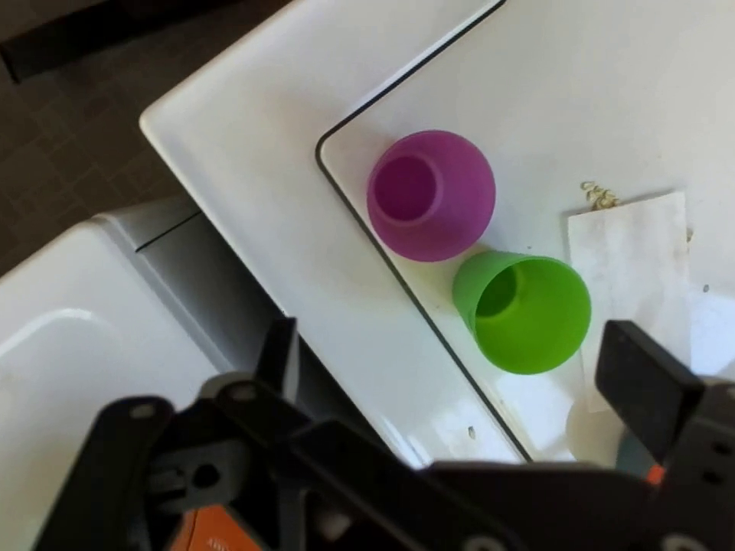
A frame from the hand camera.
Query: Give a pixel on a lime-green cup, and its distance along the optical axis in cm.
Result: [531, 314], 40.5 centimeters
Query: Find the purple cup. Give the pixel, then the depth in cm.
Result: [432, 194], 41.5 centimeters
